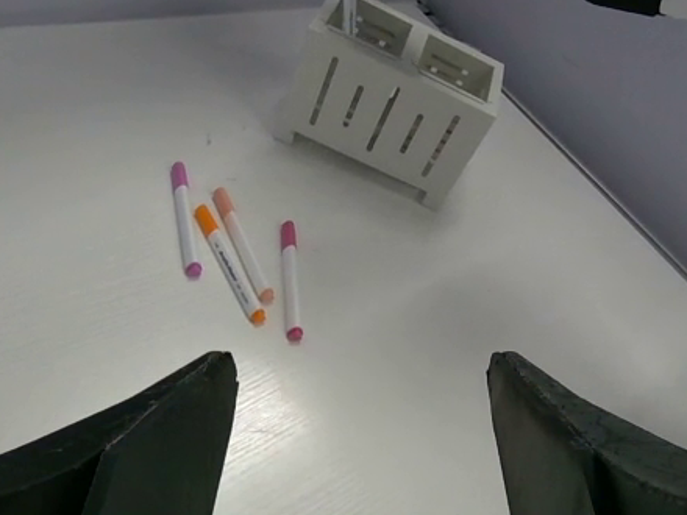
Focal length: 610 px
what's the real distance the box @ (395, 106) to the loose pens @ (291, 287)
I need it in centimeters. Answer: 20
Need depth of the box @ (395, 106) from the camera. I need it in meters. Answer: 0.58
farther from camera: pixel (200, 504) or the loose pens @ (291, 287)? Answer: loose pens @ (291, 287)
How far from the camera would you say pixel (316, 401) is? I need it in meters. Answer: 0.46
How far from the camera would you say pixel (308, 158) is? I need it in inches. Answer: 25
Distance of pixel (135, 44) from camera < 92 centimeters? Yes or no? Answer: Yes
